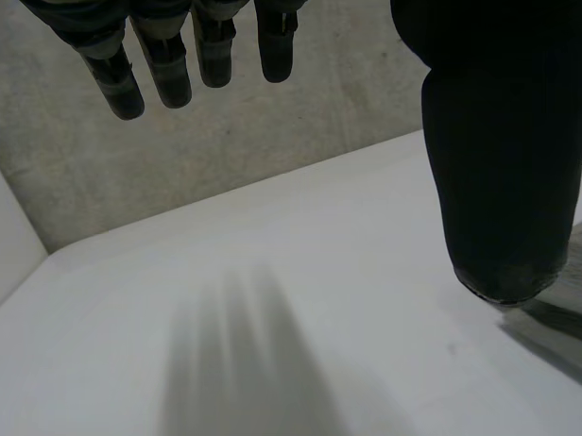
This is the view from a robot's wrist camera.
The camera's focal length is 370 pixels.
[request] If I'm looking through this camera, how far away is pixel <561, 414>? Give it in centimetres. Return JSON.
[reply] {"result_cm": 15.9}
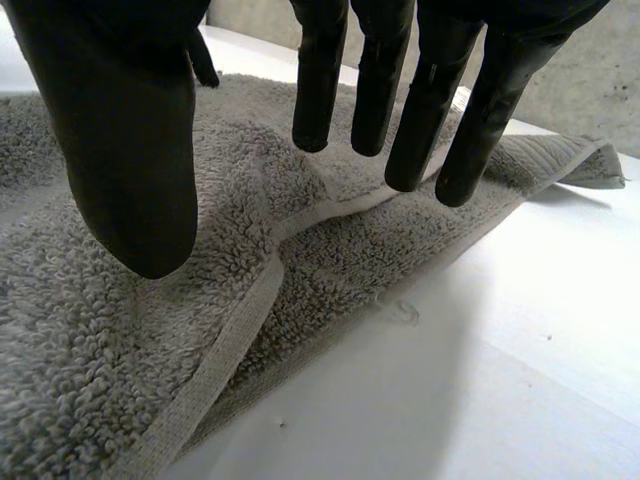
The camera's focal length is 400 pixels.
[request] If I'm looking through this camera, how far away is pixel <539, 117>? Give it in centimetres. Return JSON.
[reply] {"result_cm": 58.0}
